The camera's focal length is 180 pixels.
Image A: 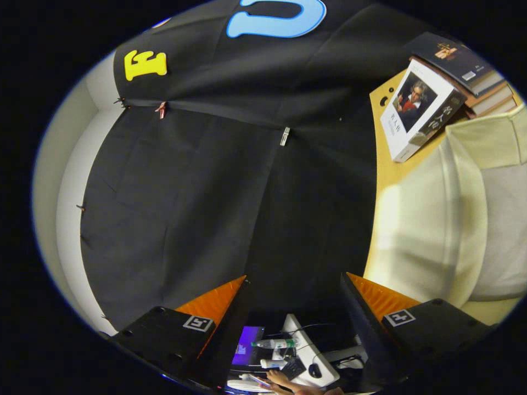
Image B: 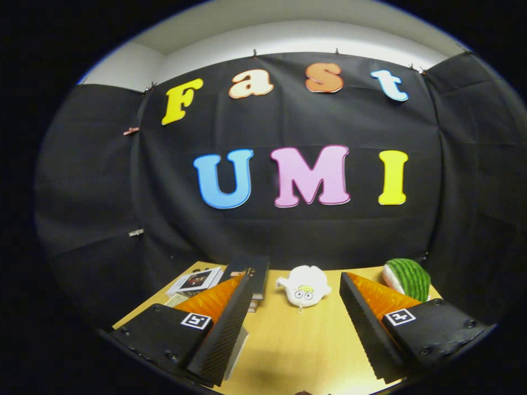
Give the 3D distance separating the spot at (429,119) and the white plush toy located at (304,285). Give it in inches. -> 46.7 in.
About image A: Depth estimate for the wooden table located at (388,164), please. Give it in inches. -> 17.4 in.
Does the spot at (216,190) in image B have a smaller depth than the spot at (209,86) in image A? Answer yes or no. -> No.
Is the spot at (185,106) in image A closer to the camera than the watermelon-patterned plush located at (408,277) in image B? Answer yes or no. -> No.
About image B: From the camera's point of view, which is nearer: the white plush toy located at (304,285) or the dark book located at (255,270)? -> The white plush toy.
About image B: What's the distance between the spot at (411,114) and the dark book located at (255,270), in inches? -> 46.7 in.
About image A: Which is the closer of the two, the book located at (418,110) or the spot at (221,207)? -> The book located at (418,110).
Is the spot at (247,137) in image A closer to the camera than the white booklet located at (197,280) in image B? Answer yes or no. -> No.
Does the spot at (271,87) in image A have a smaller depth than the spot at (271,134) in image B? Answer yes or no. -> Yes.
